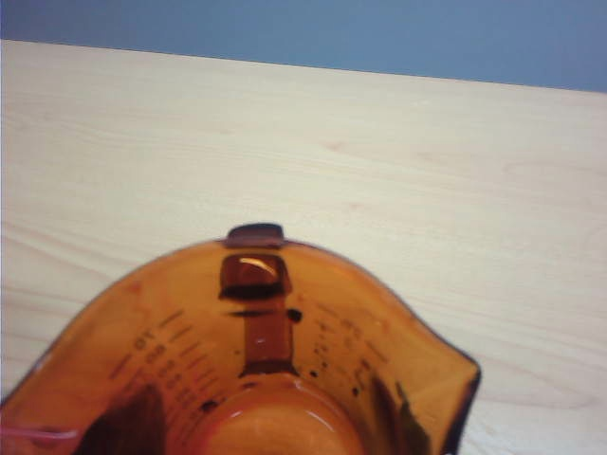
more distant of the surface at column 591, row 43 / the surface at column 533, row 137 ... the surface at column 591, row 43
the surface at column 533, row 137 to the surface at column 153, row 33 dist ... 430 mm
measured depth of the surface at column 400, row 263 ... 224 mm
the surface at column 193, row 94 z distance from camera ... 419 mm
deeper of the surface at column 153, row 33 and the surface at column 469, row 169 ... the surface at column 153, row 33
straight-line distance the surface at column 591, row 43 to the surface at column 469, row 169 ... 229 mm
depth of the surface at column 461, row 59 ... 446 mm
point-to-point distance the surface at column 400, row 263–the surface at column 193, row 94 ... 292 mm
